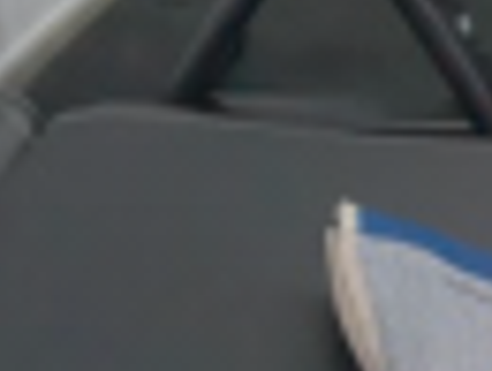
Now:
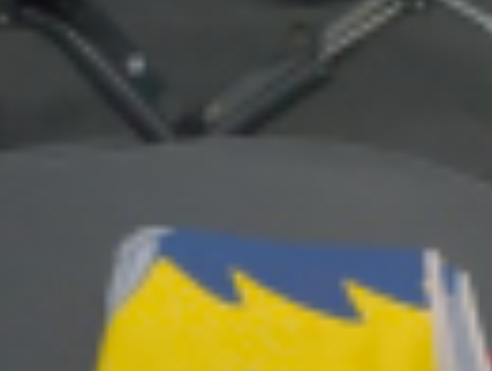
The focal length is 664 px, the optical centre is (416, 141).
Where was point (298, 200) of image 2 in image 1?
out of view
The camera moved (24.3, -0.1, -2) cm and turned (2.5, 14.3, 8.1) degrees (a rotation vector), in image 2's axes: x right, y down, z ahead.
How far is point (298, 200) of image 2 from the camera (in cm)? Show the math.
Match in image 1: out of view, so can't triangulate
Estimated depth ≈ 40.4 cm
